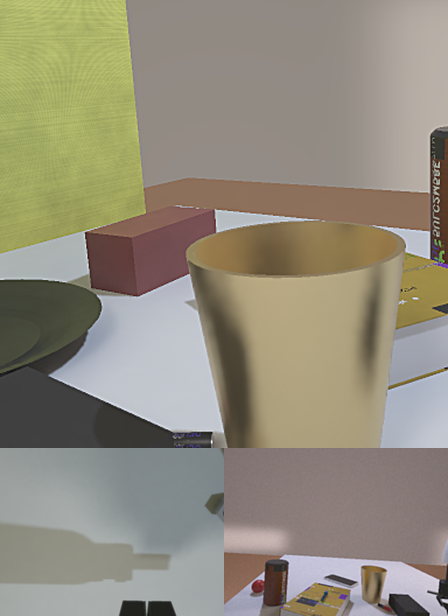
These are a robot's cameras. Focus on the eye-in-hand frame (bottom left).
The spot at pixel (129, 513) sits 10.4 centimetres from the camera.
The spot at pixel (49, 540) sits 11.7 centimetres from the camera.
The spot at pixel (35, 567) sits 13.1 centimetres from the camera.
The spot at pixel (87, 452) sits 8.8 centimetres from the camera.
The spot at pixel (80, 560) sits 12.5 centimetres from the camera.
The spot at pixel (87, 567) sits 12.8 centimetres from the camera.
